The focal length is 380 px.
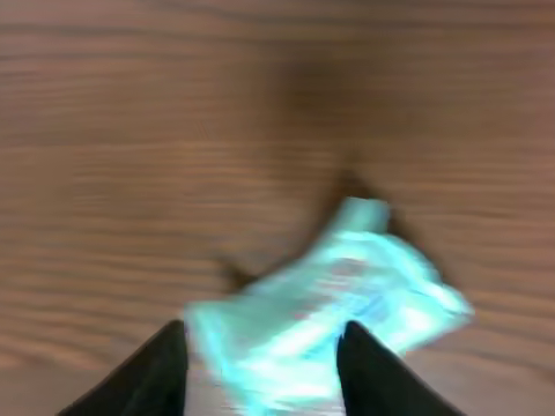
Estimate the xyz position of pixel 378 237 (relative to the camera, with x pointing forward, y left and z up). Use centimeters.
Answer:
(20.0, -5.3, -1.5)

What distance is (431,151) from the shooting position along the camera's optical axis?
0.683 ft

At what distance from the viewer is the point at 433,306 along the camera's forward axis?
7.90 inches

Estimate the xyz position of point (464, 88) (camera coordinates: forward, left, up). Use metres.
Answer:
(0.207, -0.101, 0.065)

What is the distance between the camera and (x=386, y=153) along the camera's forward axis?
21.1cm

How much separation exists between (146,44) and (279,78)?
8.6 centimetres

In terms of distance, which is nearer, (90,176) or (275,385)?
(275,385)

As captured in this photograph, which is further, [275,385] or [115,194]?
[115,194]

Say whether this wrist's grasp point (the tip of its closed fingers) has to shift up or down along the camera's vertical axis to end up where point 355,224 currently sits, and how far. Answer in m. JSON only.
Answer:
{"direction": "up", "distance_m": 0.025}

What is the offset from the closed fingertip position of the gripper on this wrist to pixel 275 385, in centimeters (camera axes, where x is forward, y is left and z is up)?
(9.6, -0.4, -5.7)

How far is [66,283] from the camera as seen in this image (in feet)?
0.759

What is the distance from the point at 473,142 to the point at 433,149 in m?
0.021

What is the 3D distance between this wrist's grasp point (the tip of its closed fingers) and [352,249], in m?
0.106

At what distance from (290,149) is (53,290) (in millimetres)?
174

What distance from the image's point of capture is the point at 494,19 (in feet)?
0.675

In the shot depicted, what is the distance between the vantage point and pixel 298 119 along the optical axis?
8.54 inches

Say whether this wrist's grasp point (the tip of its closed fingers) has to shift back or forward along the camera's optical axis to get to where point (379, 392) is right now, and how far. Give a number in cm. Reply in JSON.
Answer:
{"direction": "back", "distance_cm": 2.9}

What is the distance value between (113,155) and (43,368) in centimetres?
14.4

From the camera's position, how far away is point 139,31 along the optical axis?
22.8 centimetres

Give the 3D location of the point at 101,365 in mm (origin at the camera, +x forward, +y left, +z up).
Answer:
(228, 110, -98)

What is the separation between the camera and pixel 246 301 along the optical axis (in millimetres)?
210

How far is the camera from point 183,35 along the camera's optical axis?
0.225 meters

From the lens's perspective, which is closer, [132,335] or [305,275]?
[305,275]

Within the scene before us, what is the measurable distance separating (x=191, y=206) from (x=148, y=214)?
0.028m
